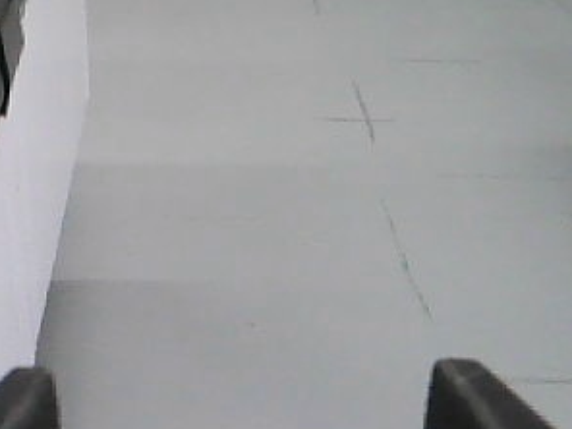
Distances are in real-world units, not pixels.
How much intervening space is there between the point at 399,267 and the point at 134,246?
0.546 m

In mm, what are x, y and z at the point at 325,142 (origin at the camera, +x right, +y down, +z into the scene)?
(99, -183, 2403)

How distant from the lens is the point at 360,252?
199.6 centimetres

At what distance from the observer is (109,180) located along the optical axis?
7.132ft

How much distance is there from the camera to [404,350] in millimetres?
1743

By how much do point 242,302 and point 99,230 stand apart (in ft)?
1.248

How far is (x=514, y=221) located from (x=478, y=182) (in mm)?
171

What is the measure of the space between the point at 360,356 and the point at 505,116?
1.112 m

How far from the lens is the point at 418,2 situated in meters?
3.331

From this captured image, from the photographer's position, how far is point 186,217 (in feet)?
6.780

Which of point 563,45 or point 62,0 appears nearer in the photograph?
point 62,0

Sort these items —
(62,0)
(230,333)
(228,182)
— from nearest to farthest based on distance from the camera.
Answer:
(62,0) < (230,333) < (228,182)

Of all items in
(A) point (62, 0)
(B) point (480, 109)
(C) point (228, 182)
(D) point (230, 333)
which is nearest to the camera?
(A) point (62, 0)

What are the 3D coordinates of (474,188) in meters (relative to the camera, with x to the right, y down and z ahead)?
(0.441, -0.062, 2.259)

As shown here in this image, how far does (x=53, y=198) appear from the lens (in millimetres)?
1285

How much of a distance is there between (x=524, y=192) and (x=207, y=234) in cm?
76.7

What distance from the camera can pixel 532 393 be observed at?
5.482 feet

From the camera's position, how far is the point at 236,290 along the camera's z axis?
1.854m

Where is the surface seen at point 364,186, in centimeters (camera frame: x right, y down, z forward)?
(18.2, -6.5, 222.5)

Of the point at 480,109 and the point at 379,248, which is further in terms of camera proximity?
the point at 480,109

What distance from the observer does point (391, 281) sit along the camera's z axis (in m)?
1.922

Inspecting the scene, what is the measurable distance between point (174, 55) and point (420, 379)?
1480 mm

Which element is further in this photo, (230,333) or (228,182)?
(228,182)
